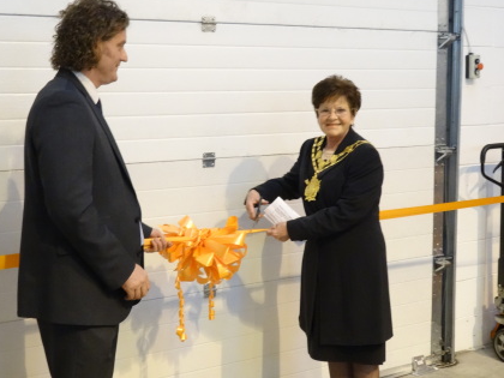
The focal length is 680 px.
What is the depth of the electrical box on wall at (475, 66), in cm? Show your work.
Edge pixels: (471, 52), (471, 79)
True size ≈ 16.4 cm
Size in the image = 79 - 52 = 27 px
Depth = focal length × true size / size in the image = 680 × 16.4 / 27 = 413.0 cm
